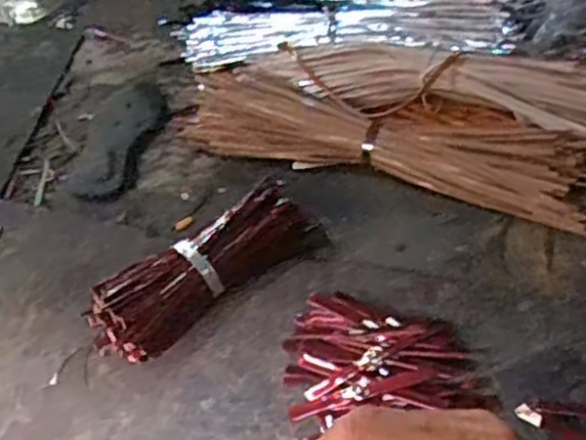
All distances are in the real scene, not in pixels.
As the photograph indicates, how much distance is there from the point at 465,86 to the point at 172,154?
409 millimetres

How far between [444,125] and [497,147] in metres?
0.075

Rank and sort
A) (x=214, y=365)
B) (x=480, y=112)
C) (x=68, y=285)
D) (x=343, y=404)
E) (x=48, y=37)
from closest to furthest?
1. (x=343, y=404)
2. (x=214, y=365)
3. (x=68, y=285)
4. (x=480, y=112)
5. (x=48, y=37)

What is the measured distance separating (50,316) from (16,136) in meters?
0.359

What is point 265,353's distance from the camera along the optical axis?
0.777 metres

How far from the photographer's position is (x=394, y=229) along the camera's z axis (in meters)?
0.879

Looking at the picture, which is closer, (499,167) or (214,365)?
(214,365)

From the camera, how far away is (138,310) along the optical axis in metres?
0.751

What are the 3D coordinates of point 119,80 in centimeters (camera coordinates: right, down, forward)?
(-27.3, -21.9, 114.6)

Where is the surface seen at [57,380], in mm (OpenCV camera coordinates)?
(-248, 169, 769)

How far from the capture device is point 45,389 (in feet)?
2.504

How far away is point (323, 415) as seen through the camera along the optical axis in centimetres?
68.9

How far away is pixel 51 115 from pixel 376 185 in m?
0.512

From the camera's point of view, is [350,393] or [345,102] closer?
[350,393]

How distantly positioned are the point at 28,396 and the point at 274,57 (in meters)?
0.559

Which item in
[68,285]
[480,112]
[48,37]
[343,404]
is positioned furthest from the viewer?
[48,37]

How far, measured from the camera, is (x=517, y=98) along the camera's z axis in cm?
94.2

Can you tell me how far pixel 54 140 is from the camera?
1044mm

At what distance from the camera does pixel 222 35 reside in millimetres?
1121

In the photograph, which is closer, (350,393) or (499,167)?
(350,393)

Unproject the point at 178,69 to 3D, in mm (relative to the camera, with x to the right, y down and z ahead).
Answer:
(-182, -238, 1150)

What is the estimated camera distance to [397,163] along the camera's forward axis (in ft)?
3.044

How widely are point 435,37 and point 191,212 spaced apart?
404 millimetres
